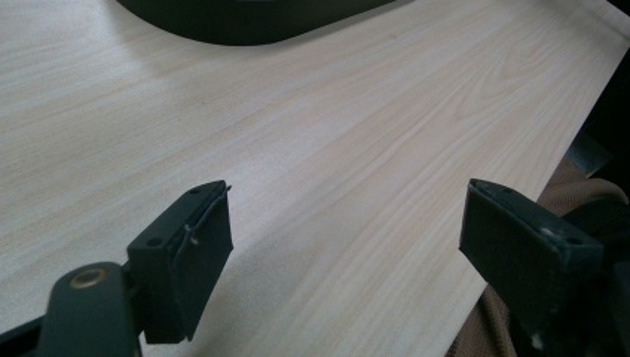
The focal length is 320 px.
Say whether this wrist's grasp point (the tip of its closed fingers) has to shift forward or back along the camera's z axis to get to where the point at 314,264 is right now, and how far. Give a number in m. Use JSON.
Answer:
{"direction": "forward", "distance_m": 0.028}

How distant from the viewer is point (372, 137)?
187 millimetres

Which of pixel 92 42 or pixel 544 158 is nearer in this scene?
pixel 92 42

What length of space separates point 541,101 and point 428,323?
219 millimetres

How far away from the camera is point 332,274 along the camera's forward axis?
14.0cm

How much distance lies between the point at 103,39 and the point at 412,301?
20.4cm

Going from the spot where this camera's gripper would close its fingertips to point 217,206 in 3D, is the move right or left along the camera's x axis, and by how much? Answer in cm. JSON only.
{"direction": "left", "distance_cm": 3.6}

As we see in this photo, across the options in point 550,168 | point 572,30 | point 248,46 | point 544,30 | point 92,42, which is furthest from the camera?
point 572,30

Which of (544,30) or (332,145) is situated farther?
(544,30)

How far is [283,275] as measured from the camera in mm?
134

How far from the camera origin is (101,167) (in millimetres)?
136

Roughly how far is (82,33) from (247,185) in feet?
0.397

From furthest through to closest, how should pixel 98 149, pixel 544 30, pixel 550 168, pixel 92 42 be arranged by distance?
pixel 544 30
pixel 550 168
pixel 92 42
pixel 98 149

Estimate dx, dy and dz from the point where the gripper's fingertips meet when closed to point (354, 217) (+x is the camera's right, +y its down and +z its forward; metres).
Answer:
(0.009, 0.013, 0.045)

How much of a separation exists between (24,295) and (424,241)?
0.163 m

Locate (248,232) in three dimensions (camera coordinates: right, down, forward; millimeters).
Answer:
(-28, 24, 140)

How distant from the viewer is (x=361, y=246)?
0.495 feet

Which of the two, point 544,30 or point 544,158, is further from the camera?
point 544,30

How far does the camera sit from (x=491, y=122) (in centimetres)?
22.6

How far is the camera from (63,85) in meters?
0.150

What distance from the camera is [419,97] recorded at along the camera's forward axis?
21.7cm

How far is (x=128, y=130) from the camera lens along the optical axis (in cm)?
14.8

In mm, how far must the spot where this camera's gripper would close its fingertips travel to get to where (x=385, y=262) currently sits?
55

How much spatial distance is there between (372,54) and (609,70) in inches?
11.10

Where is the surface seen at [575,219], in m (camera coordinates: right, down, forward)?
(0.230, 0.036, 0.280)

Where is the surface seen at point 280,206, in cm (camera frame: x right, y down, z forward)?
(-1.6, 1.3, 15.0)

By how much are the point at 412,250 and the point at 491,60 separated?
0.203 m
